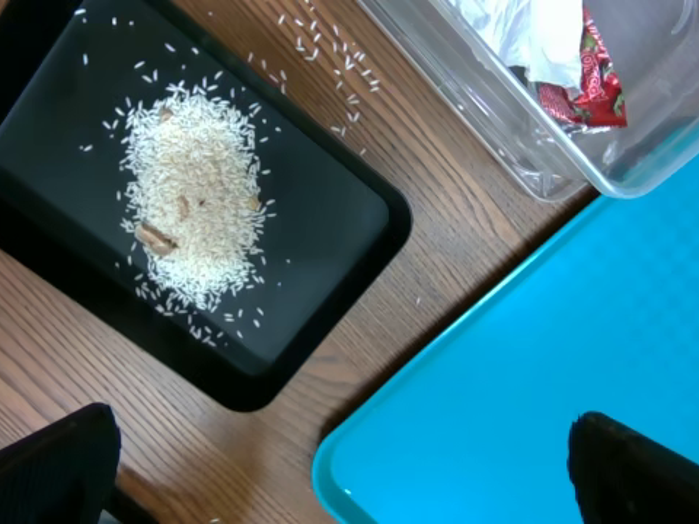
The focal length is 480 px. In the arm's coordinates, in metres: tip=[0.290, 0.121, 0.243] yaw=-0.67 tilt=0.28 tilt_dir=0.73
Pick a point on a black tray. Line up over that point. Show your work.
Black tray: at (26, 108)
Spot straight below the gripper: (330, 247)
Offset right in the image ≈ -0.205 m
Offset up in the image ≈ 0.096 m
Image right, in the arm's axes = (cos(yaw), sin(yaw)) = (cos(-0.67), sin(-0.67)) = (0.784, -0.621)
Image up, in the arm's axes = (-sin(yaw), cos(yaw)) = (0.621, 0.784)
Move = offset right × image right + offset up × image up = -0.205 × (0.784, -0.621) + 0.096 × (0.621, 0.784) = (-0.101, 0.203) m
Goal = tip + move = (0.290, 0.121) + (-0.101, 0.203) = (0.189, 0.324) m
Length of the move = √((-0.101)² + 0.203²) = 0.227 m
Lined up already (within 0.02 m)? 0.227 ≥ 0.02, so no
